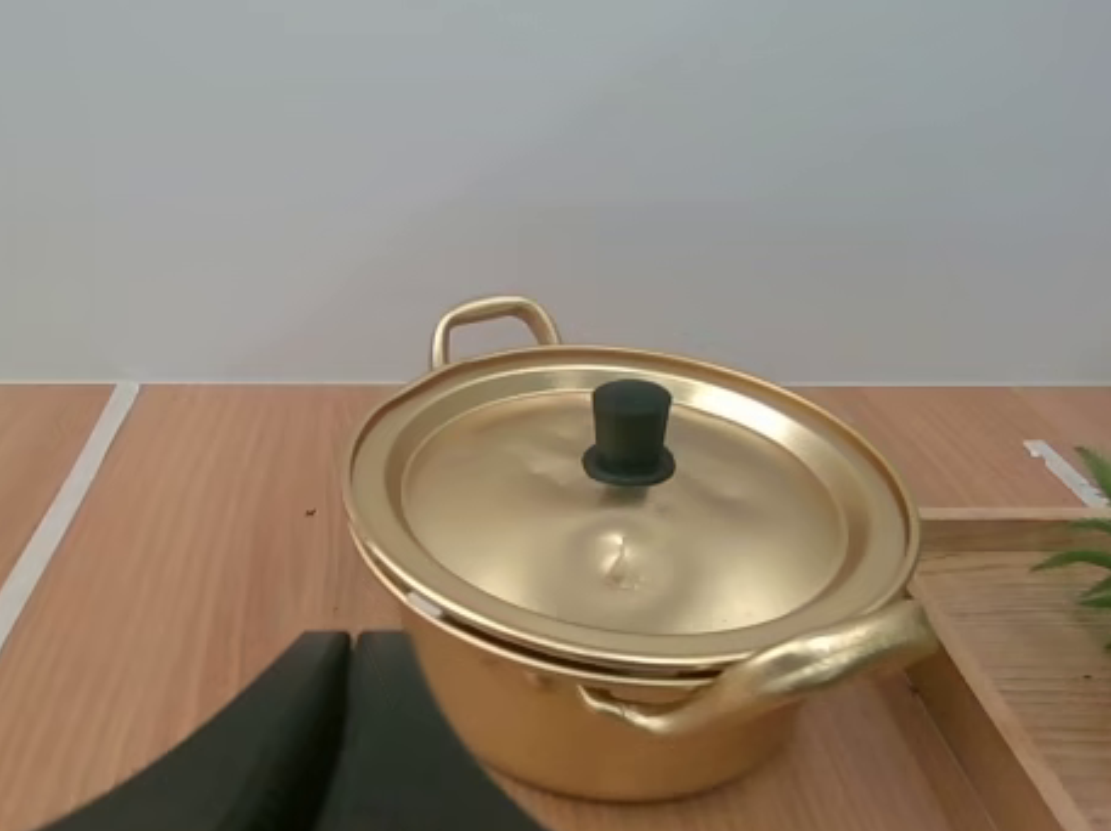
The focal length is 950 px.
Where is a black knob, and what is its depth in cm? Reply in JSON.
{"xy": [630, 409], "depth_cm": 27.1}
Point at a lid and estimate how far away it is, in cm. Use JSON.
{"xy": [638, 511], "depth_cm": 26.9}
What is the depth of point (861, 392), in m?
0.498
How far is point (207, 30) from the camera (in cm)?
40.7
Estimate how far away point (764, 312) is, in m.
0.484
